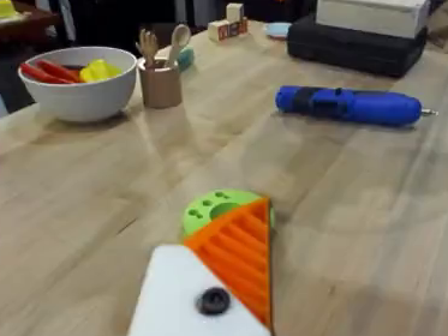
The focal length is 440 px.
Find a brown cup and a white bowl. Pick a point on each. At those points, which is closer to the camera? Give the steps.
Brown cup: at (159, 79), depth ≈ 63.1 cm
White bowl: at (87, 102), depth ≈ 56.4 cm
Compare the depths: 56.4 < 63.1
Answer: white bowl
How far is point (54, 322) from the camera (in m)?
0.342
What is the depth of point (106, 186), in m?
0.490
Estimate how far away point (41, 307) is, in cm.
35.3
